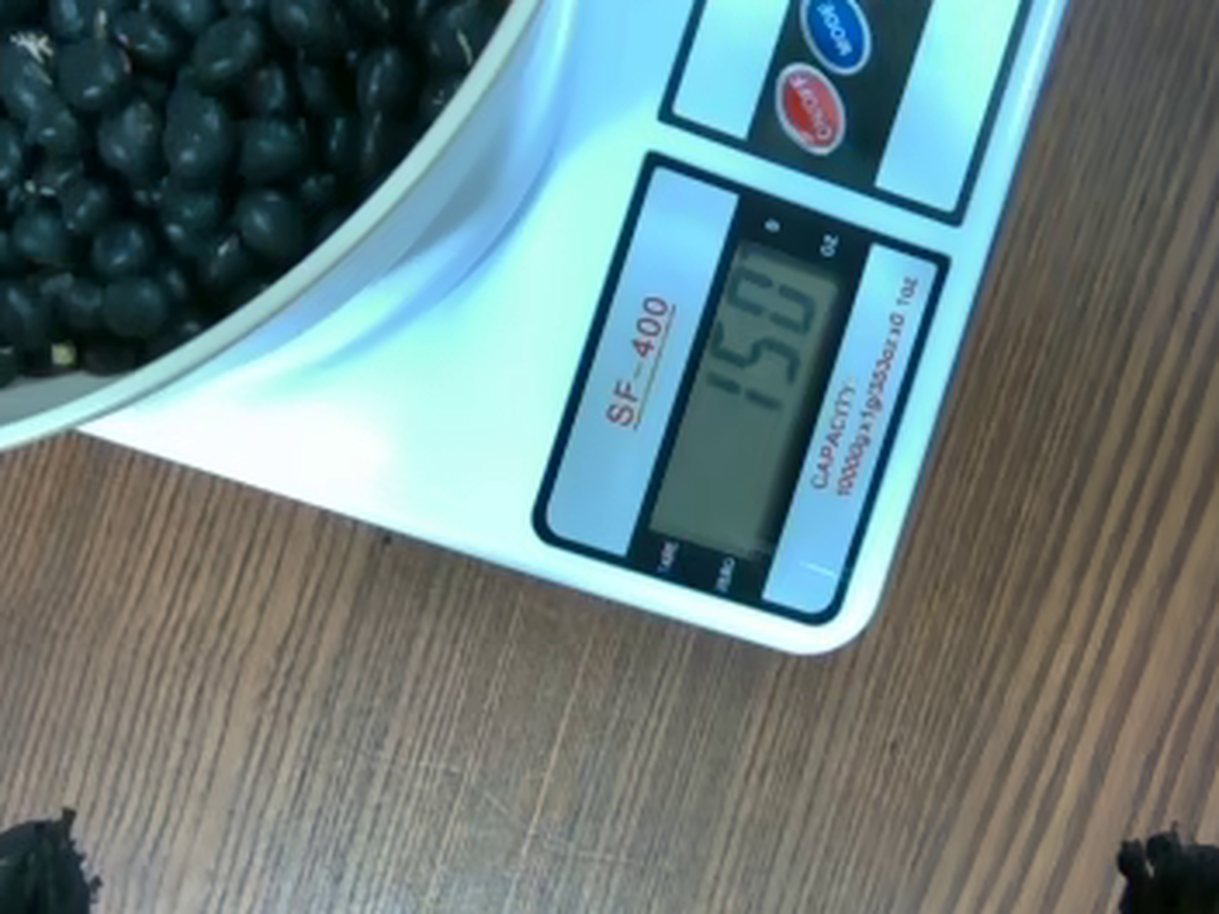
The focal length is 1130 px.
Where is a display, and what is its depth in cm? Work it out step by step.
Location: (760, 368)
Endpoints: (708, 544), (795, 260)
Span in pixels = √((795 - 708)² + (544 - 260)²) = 297 px
Physical span ≈ 5.0 cm
Depth = focal length × physical span / span in pixels = 1130 × 5.0 / 297 = 19.0 cm
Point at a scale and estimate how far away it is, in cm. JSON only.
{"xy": [614, 399], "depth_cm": 18.8}
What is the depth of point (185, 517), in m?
0.211
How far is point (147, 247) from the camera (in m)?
0.154
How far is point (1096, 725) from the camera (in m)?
0.209
